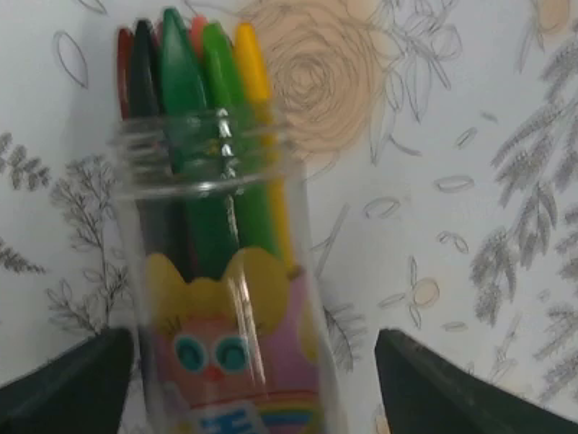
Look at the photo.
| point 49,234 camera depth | 5 in |
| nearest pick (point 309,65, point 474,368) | point 309,65 |
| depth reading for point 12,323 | 5 in |
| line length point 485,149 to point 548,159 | 1 in |
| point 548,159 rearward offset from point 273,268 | 3 in |
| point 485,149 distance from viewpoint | 7 in |
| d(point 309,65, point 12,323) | 4 in |
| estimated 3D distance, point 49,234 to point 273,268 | 2 in |
